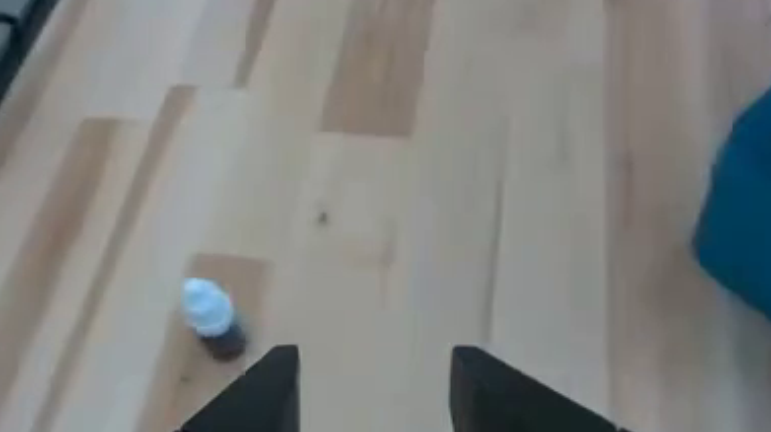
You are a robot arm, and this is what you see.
Q1. How far the fingers are from the small bottle @ (212, 317) in cm? Roughly is fine.
A1. 14

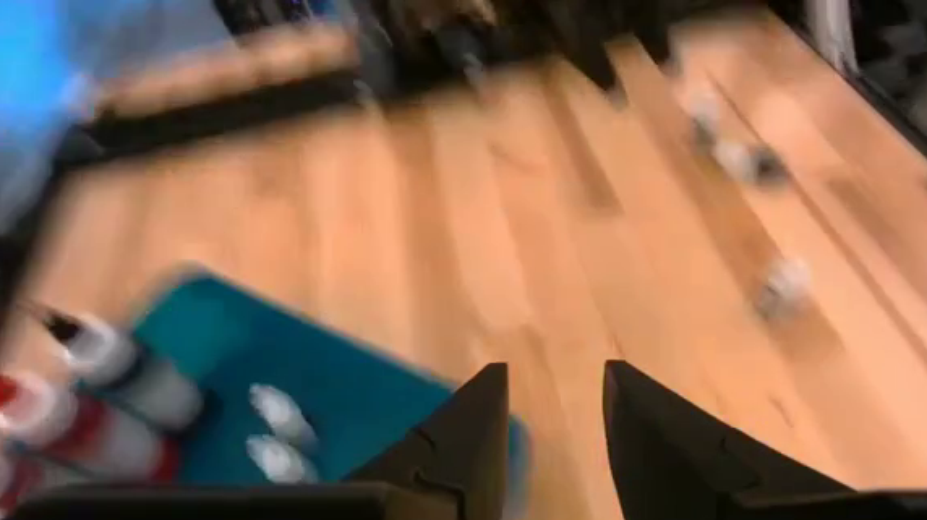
Q2. How far the fingers are from the tray @ (219, 347) in cm? Roughly is fine.
A2. 33

